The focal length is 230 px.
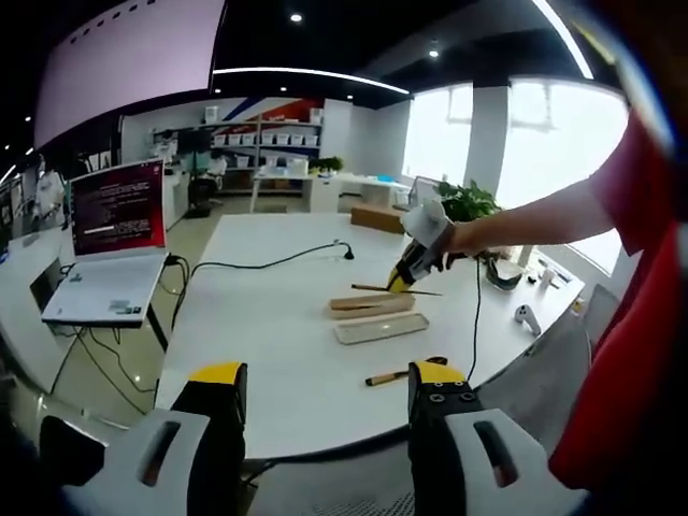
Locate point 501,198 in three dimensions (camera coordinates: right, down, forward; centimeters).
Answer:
(211.4, -81.4, 228.8)

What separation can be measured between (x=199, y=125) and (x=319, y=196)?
4401 millimetres

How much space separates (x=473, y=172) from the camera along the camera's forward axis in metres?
2.644

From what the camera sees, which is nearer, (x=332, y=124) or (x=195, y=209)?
(x=195, y=209)

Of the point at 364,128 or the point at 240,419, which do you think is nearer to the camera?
the point at 240,419

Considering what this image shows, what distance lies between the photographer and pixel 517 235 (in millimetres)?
286

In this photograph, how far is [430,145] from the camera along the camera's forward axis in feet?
11.709

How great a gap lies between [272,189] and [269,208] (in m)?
1.298

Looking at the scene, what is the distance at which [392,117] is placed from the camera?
460.7cm

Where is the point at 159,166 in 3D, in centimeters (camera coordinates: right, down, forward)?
(-43.6, -23.4, 39.4)

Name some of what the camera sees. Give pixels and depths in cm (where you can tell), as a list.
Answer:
- laptop (113, 215)
- plant (468, 199): 99.9 cm
- spoon (396, 375): 38.5 cm
- case (376, 329): 50.4 cm

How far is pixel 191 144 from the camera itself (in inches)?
117.26

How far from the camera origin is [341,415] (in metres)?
0.308

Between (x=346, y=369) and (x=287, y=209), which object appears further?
(x=287, y=209)

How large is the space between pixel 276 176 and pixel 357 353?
3.088m

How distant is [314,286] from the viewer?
2.108 ft

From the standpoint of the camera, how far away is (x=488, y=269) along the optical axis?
0.797m

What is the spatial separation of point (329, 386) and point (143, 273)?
18.33 inches
